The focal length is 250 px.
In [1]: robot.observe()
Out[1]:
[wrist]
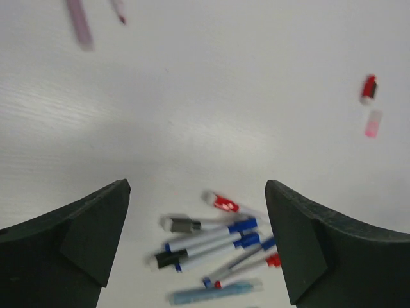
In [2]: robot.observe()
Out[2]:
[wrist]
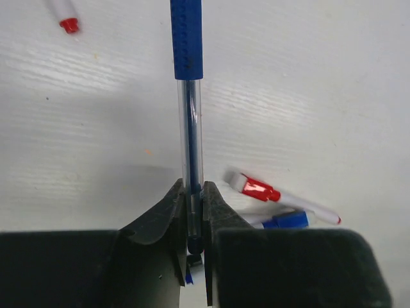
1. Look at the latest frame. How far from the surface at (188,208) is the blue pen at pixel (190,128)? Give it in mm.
36 millimetres.
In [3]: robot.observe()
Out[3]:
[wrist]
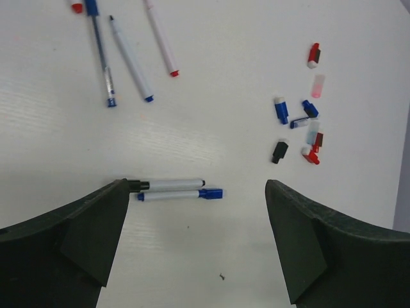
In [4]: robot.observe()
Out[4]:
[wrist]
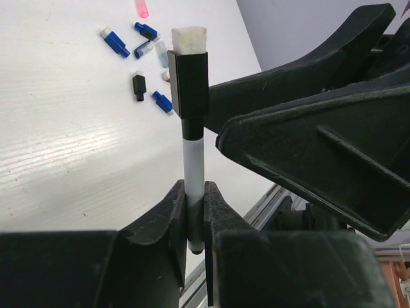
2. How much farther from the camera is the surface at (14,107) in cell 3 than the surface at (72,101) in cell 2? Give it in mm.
58 millimetres.
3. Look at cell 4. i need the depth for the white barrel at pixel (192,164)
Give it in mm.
108 millimetres.
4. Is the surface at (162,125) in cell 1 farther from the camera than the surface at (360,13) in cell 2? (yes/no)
Yes.
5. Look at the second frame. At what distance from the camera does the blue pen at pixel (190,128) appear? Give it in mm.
114 millimetres.
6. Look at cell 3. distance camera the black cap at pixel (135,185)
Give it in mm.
251 millimetres.
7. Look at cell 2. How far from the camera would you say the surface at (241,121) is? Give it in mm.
178 millimetres.
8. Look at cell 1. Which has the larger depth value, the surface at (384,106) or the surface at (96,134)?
The surface at (384,106).
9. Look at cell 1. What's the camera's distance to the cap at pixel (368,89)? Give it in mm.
353 millimetres.
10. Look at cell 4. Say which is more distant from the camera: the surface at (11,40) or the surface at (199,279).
The surface at (199,279).
